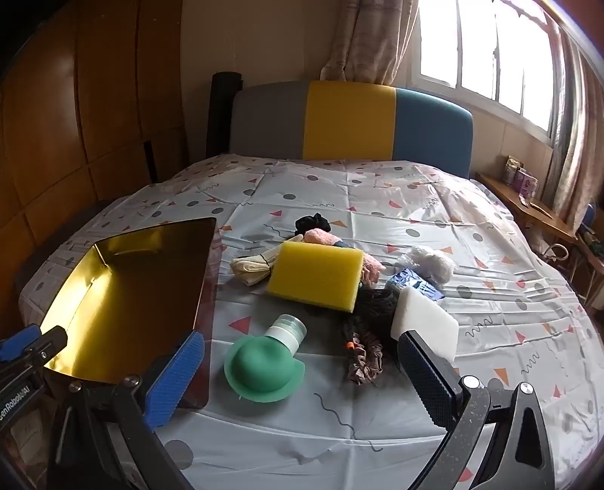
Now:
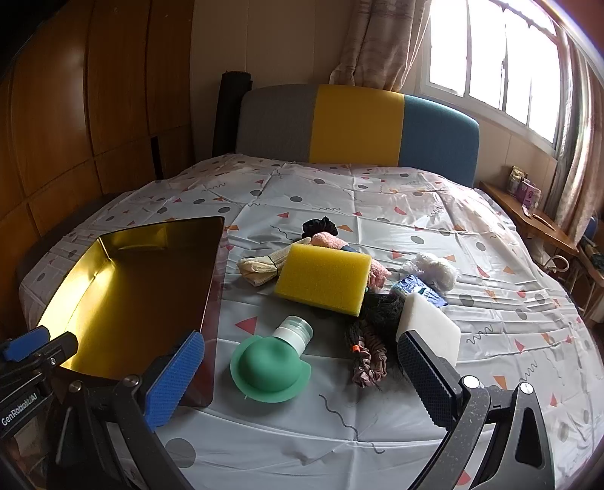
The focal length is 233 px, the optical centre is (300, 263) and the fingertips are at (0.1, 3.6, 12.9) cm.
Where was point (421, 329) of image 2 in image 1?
[419, 326]
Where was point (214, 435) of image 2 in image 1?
[210, 436]
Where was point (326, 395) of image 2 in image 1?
[321, 394]
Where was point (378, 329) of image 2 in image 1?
[373, 325]
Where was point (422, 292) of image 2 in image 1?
[417, 285]
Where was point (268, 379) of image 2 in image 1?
[262, 379]
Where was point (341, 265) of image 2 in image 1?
[333, 262]
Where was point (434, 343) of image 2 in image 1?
[432, 339]
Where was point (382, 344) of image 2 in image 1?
[377, 340]
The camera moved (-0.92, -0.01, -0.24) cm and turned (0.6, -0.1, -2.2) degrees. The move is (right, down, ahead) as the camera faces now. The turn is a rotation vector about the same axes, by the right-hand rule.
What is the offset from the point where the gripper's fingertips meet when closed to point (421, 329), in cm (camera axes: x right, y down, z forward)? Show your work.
Same point in image 1: (419, 326)
Lens distortion: too large to triangulate
Depth ≈ 20.1 cm
Right of the camera ≈ 12.0 cm
Down from the camera ≈ 6.6 cm
Offset = (right, down, depth) - fingertips = (12.0, 6.6, 20.1) - (0.1, 3.6, 12.9) = (11.9, 3.0, 7.2) cm
Is that point where the fingertips would close? no
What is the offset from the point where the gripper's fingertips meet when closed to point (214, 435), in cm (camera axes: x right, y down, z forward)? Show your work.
Same point in image 1: (210, 436)
Lens distortion: too large to triangulate
Depth ≈ 15.2 cm
Right of the camera ≈ -7.5 cm
Down from the camera ≈ 15.1 cm
Offset = (right, down, depth) - fingertips = (-7.5, 15.1, 15.2) - (0.1, 3.6, 12.9) = (-7.6, 11.5, 2.3) cm
Is that point where the fingertips would close? no
